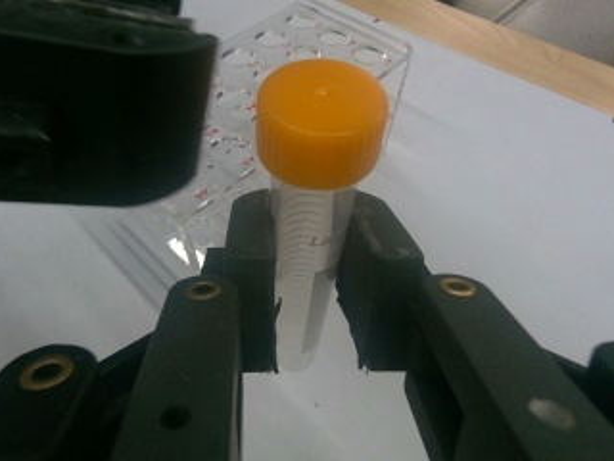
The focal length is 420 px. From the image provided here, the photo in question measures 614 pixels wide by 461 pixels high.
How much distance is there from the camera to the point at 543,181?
0.876ft

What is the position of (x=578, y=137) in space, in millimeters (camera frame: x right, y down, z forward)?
(181, -62, 291)

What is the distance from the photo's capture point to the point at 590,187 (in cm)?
26.6

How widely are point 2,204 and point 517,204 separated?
12.12 inches

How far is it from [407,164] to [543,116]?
11.2cm

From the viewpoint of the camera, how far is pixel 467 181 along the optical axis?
264mm

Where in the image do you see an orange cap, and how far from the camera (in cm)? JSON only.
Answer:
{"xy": [321, 120], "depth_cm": 5.7}

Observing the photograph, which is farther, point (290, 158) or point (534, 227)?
point (534, 227)

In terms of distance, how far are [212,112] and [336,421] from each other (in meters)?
0.148

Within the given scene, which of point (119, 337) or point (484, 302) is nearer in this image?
point (484, 302)

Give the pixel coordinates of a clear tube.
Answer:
(306, 279)

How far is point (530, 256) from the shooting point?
0.234m

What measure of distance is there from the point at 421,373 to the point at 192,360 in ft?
0.140

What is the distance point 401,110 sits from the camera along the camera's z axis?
0.301 metres

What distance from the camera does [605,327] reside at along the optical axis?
21.2 cm

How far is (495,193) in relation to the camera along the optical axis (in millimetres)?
260

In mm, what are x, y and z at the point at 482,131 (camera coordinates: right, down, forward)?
(118, -67, 291)

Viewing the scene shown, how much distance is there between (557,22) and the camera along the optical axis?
5.745 ft

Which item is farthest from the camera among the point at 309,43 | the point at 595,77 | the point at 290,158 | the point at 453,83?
the point at 595,77
